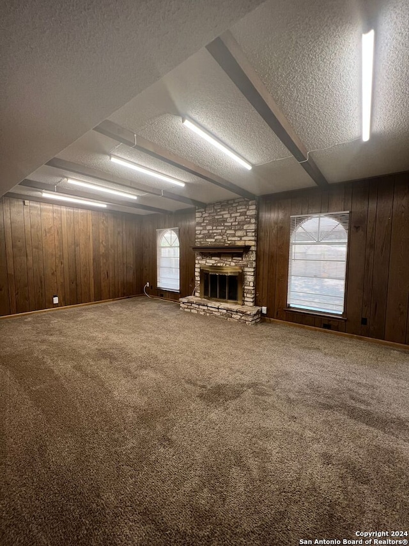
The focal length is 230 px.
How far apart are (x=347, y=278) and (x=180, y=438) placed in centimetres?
360

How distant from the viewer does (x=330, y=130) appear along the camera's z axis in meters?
2.27

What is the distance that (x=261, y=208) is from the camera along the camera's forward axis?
4816mm

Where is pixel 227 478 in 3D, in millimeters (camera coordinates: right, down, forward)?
(145, 1278, 1438)

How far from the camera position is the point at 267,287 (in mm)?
4793

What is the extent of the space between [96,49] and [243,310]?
4141mm

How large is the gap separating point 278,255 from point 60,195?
15.0 ft

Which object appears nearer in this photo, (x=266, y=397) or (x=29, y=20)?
(x=29, y=20)

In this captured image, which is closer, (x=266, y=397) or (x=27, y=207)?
(x=266, y=397)

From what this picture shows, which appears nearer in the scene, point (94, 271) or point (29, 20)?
point (29, 20)

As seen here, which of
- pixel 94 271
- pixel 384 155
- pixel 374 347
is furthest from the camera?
pixel 94 271

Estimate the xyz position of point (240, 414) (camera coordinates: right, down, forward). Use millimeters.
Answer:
(315, 1232, 2014)

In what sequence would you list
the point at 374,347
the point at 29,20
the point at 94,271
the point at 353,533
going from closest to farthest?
1. the point at 29,20
2. the point at 353,533
3. the point at 374,347
4. the point at 94,271

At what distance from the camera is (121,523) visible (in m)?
1.19

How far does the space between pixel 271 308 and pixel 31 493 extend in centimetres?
420

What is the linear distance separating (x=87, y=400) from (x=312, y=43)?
3.19 metres

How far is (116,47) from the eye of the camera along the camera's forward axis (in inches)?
43.8

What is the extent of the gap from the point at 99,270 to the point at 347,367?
592 cm

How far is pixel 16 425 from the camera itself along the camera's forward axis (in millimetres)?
1849

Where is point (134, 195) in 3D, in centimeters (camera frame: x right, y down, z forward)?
(-143, -158, 472)

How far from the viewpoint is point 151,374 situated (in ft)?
8.66

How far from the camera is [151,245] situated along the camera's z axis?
7086 mm

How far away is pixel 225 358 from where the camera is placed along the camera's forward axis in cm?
309
